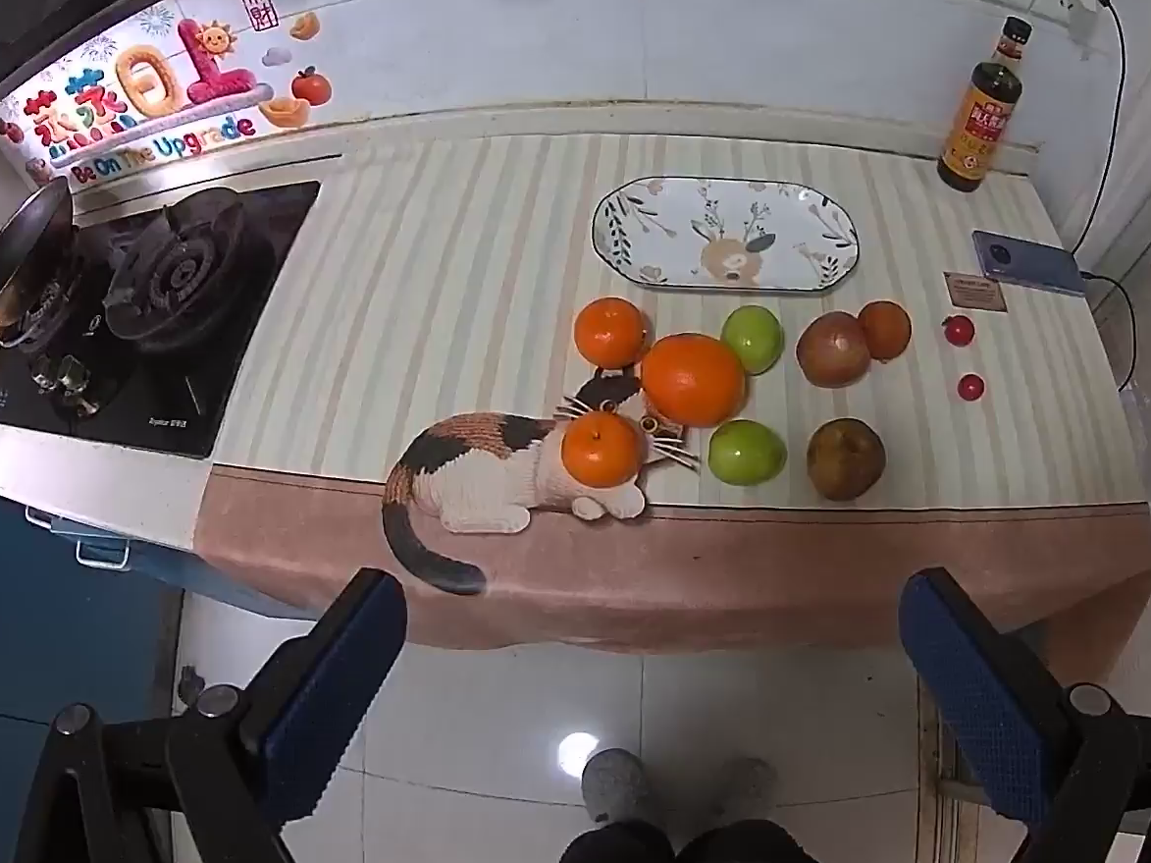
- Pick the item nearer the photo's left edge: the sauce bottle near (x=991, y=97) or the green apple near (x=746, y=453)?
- The green apple
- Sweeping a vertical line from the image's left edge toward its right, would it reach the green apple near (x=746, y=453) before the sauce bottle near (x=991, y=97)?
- Yes
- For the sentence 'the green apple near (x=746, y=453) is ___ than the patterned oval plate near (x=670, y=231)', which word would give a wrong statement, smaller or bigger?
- Bigger
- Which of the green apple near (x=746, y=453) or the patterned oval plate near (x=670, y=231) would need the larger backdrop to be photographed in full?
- The patterned oval plate
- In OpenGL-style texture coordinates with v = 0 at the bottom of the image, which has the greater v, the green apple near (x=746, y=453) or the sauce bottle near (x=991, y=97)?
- The sauce bottle
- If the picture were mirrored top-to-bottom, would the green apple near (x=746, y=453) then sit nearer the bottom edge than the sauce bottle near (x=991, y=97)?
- No
